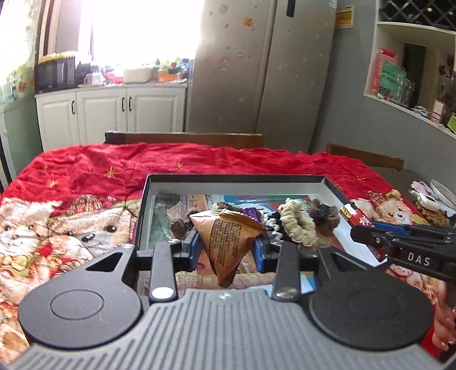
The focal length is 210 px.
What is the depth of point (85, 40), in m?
1.333
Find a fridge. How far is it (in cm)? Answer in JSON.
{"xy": [256, 71], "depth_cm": 117.2}
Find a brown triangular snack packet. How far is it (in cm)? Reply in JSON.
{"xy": [225, 242], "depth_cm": 13.2}
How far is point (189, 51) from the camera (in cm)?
163.7
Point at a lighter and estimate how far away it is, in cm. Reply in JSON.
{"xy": [356, 215], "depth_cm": 20.5}
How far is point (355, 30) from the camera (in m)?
0.962
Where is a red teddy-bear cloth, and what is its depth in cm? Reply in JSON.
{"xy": [85, 176], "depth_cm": 32.6}
